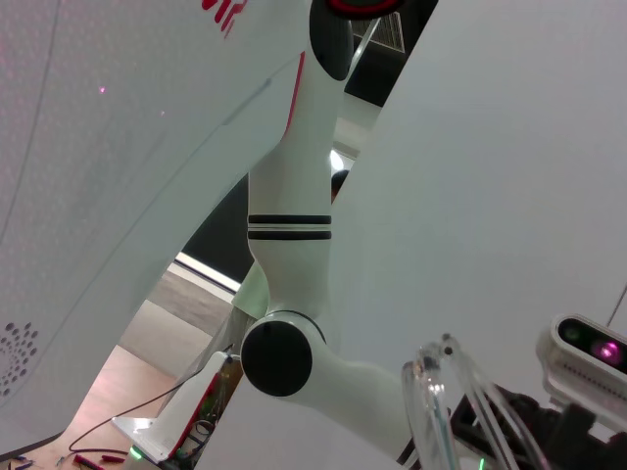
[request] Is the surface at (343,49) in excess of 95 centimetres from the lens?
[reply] Nope
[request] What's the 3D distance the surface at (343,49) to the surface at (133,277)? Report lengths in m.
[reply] About 0.239 metres
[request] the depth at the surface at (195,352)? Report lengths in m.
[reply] About 2.764 metres
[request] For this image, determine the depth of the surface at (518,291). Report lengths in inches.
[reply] About 29.1 inches
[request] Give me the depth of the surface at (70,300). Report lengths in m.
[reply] About 0.265 metres
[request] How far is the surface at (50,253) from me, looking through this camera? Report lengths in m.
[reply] About 0.236 metres
